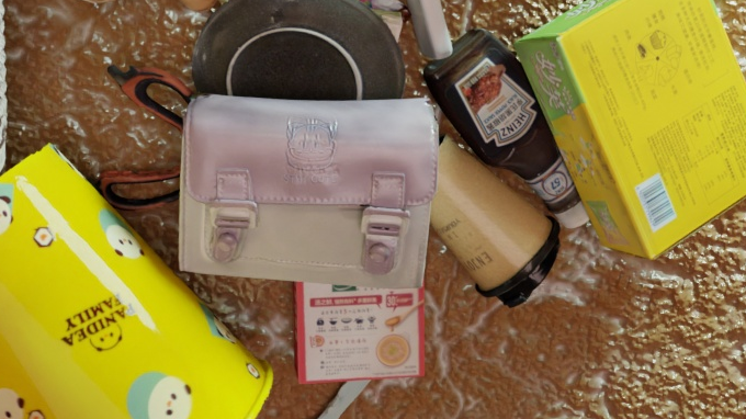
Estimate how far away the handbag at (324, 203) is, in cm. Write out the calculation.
Edges: (180, 191), (435, 191)
Physical size across the view ≈ 20.3 cm
Size in pixels = 435 − 180 = 255 px
Focal length ≈ 1010 px
Distance = focal length × physical size / size in pixels = 1010 × 20.3 / 255 = 80.4 cm
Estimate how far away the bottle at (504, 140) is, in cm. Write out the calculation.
Edges: (453, 42), (583, 225)
Physical size across the view ≈ 19.7 cm
Size in pixels = √((583 − 453)² + (225 − 42)²) = 224 px
Distance = focal length × physical size / size in pixels = 1010 × 19.7 / 224 = 88.8 cm
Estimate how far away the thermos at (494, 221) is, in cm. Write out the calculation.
Edges: (437, 173), (552, 265)
Physical size across the view ≈ 12.8 cm
Size in pixels = √((552 − 437)² + (265 − 173)²) = 147 px
Distance = focal length × physical size / size in pixels = 1010 × 12.8 / 147 = 87.9 cm
